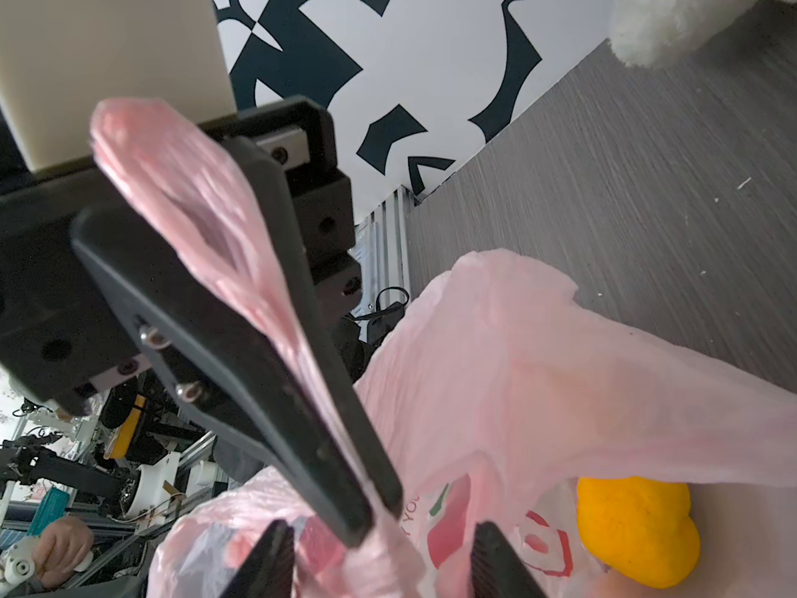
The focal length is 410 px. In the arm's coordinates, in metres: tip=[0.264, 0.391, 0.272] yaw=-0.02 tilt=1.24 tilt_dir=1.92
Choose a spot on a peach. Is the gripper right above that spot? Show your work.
Peach: at (634, 529)
Where the gripper would land: (699, 587)
Gap right in the image ≈ -0.008 m
Gap up in the image ≈ 0.023 m
Image right, in the arm's axes = (cos(yaw), sin(yaw)) = (cos(-0.02), sin(-0.02)) = (1.000, -0.020)
Image up, in the arm's axes = (-sin(yaw), cos(yaw)) = (0.020, 1.000)
Move = gap right × image right + gap up × image up = -0.008 × (1.000, -0.020) + 0.023 × (0.020, 1.000) = (-0.008, 0.023) m
Target = tip + move = (0.264, 0.391) + (-0.008, 0.023) = (0.256, 0.414) m
Length of the move = √((-0.008)² + 0.023²) = 0.024 m
Lined up (within 0.02 m)? 0.024 ≥ 0.02, so no
